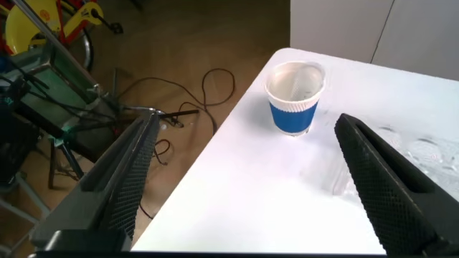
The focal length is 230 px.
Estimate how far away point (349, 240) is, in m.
0.267
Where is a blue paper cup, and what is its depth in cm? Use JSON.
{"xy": [295, 81], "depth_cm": 31.6}
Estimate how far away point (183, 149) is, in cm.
135.7
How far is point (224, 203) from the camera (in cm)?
32.6
